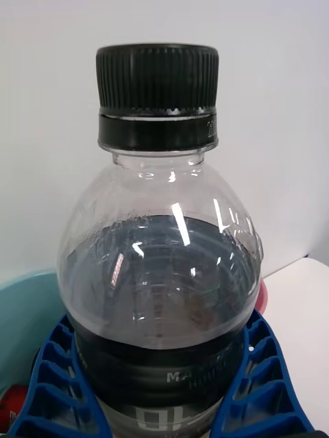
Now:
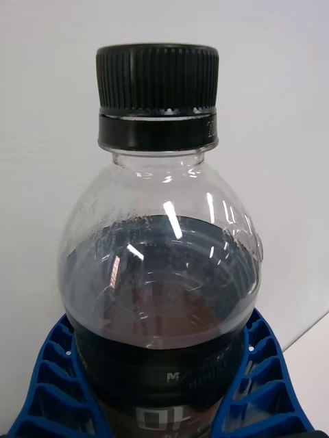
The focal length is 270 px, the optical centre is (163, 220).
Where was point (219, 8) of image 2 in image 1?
[247, 31]
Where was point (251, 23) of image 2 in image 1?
[263, 41]
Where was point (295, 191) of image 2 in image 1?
[276, 158]
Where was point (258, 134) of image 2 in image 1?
[257, 113]
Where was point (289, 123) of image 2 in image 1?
[278, 109]
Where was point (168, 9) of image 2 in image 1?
[219, 30]
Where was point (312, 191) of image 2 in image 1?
[287, 162]
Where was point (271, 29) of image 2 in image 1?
[275, 46]
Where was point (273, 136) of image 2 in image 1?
[266, 117]
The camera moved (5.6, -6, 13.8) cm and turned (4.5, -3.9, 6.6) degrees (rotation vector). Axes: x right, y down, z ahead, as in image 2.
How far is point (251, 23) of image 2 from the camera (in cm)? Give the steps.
In image 1: (263, 41)
Lens distortion: small
With the camera's turn undone = (263, 41) rotated by (-4.5, 3.9, -6.6) degrees = (259, 55)
Shift in y = 55 - 23 = 32 px
Pixels from centre = 55 - 220 = -165 px
Depth = (focal length * move down - pixels from centre * move ahead) / shift = (270 * (-6) - (-165) * 13.8) / 32 = (-1620 - (-2277)) / 32 = 657 / 32 = 20.5 cm
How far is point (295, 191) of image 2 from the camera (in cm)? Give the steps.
In image 1: (276, 158)
Lens distortion: small
With the camera's turn undone = (276, 158) rotated by (-4.5, 3.9, -6.6) degrees = (289, 165)
Shift in y = 165 - 191 = -26 px
Pixels from centre = 165 - 220 = -55 px
Depth = (focal length * move down - pixels from centre * move ahead) / shift = (270 * (-6) - (-55) * 13.8) / (-26) = (-1620 - (-759)) / (-26) = -861 / (-26) = 33.1 cm
